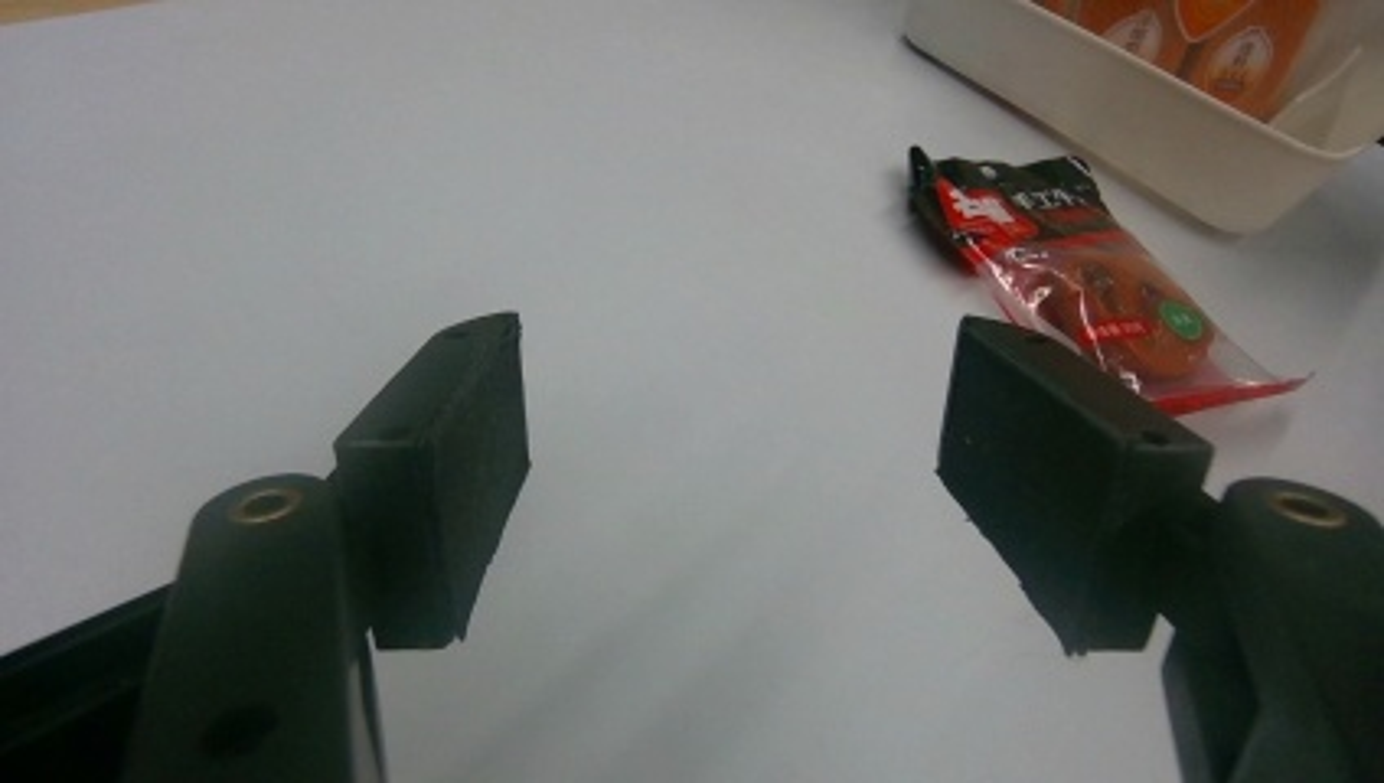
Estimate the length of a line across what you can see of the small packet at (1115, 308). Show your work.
Actual span ≈ 14.6 cm
Opposite edges: (966, 161), (1215, 406)
Apparent span = sqrt((1215 - 966)^2 + (406 - 161)^2) = 349 px
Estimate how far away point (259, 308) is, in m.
0.21
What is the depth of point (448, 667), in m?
0.16
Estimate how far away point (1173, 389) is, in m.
0.25
